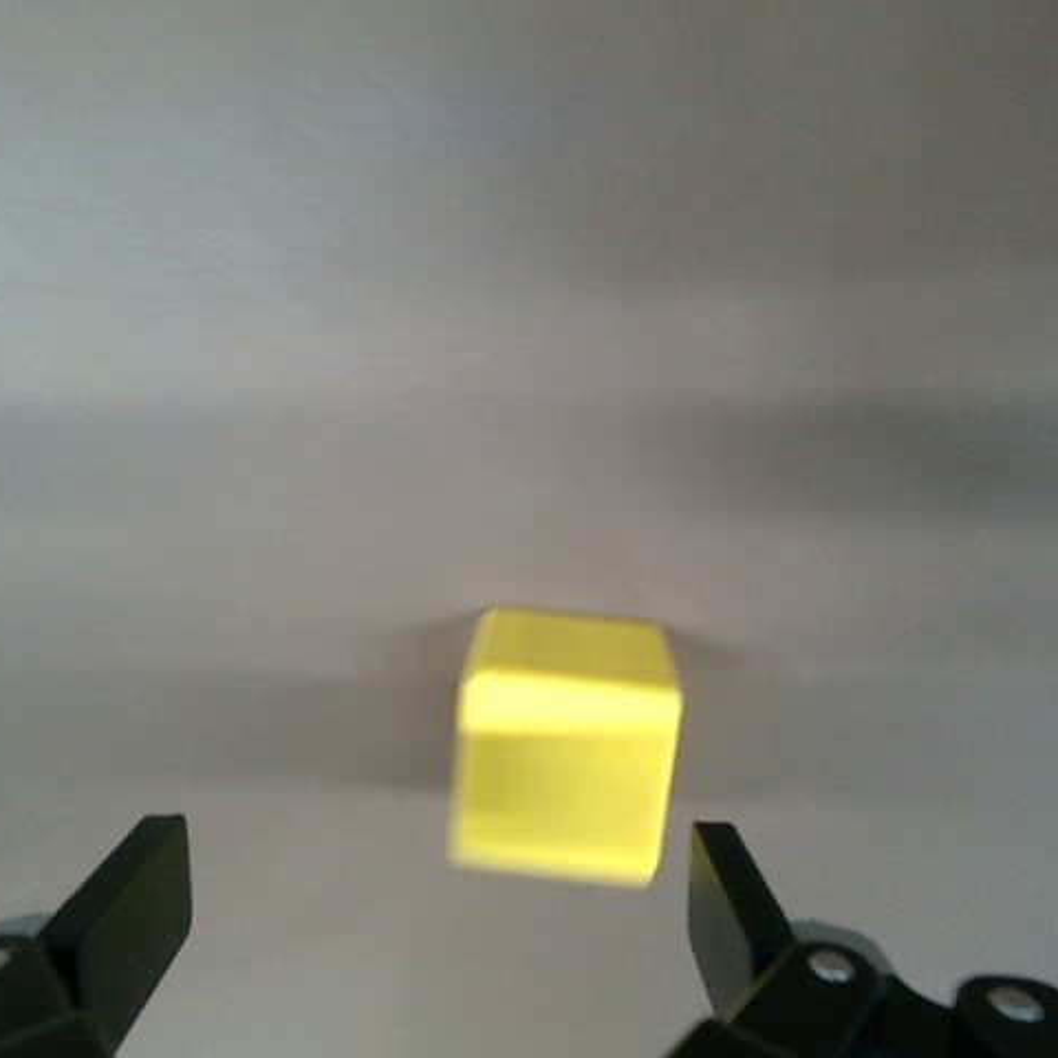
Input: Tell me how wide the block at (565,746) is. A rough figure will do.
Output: 5 cm
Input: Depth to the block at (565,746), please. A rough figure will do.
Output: 20 cm
